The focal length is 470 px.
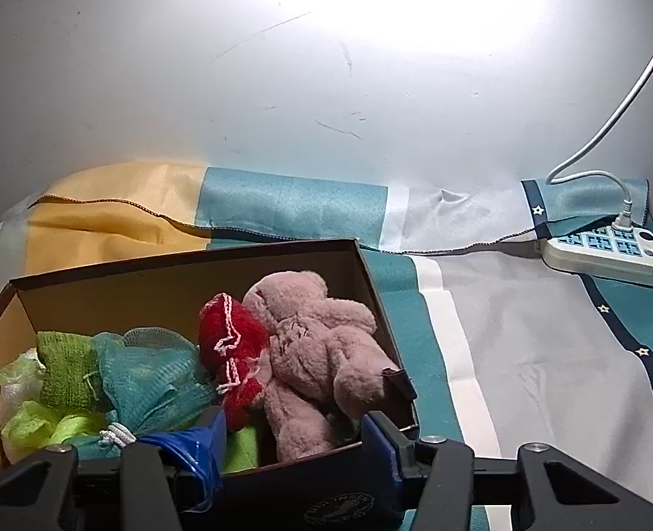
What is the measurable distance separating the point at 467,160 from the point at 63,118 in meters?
0.553

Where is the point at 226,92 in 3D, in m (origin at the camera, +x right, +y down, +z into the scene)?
(-0.123, -0.219, 0.556)

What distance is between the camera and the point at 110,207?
21.15 inches

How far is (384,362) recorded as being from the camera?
256 mm

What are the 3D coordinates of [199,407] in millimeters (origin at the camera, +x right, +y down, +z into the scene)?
(-80, 90, 282)

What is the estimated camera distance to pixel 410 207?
595 mm

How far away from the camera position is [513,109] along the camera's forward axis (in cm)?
56.6

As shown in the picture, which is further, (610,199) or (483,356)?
(610,199)

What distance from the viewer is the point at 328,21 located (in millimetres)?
513

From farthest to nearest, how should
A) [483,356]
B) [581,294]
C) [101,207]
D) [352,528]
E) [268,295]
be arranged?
[101,207]
[581,294]
[483,356]
[268,295]
[352,528]

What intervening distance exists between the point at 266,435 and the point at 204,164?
1.341 ft

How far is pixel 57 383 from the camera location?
0.918ft

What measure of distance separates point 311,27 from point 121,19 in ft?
0.781

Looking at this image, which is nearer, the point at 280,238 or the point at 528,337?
the point at 528,337

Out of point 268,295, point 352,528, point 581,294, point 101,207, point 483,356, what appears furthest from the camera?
point 101,207

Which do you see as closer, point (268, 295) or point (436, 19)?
point (268, 295)

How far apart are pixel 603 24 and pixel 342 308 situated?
0.544m

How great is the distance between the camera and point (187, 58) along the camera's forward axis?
530 mm

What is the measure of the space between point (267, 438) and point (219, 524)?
3.17 inches

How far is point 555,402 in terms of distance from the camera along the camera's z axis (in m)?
0.364

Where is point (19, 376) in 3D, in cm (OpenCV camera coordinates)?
(-23.6, 8.3, 30.1)

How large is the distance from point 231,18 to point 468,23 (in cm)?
28.7

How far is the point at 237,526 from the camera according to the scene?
0.237 metres
